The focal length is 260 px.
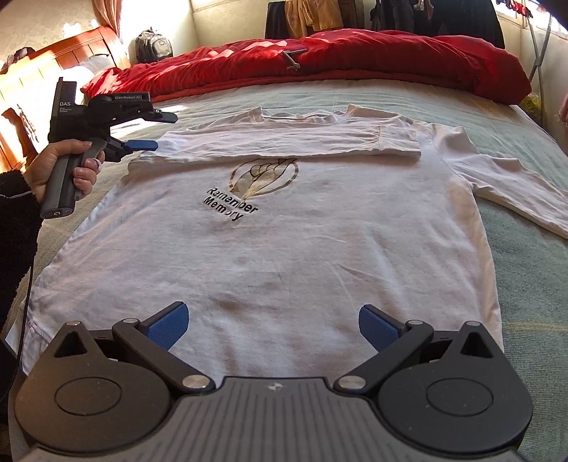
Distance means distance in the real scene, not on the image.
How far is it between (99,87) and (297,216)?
1.289 m

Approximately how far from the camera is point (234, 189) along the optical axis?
0.921ft

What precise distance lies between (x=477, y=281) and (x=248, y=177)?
9.91 inches

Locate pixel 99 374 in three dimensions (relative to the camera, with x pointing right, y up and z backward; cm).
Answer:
(-4.5, -3.4, -5.1)

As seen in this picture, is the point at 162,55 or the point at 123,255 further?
the point at 162,55

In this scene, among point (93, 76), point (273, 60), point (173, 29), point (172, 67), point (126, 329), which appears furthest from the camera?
point (173, 29)

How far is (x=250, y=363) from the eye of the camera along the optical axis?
0.501 feet

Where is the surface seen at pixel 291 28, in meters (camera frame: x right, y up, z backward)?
(0.111, 1.430, -1.328)

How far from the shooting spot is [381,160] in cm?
27.6

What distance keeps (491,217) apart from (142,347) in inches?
11.52

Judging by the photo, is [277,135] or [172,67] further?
[172,67]

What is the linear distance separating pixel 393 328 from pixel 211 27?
2868mm

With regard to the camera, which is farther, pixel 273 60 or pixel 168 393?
pixel 273 60

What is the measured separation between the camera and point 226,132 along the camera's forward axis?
41.6 cm

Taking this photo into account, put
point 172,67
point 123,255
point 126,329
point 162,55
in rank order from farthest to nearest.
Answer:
point 162,55, point 172,67, point 123,255, point 126,329

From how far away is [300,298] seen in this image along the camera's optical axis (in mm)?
179

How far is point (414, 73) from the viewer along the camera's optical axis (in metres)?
0.555

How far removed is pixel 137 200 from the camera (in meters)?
0.305

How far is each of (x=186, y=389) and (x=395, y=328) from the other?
0.079 meters

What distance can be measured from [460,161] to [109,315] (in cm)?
41.6

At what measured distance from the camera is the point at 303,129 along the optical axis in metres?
0.373

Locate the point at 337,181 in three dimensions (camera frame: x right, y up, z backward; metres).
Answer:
(0.063, 0.064, -0.259)

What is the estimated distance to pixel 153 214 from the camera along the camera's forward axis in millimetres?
277
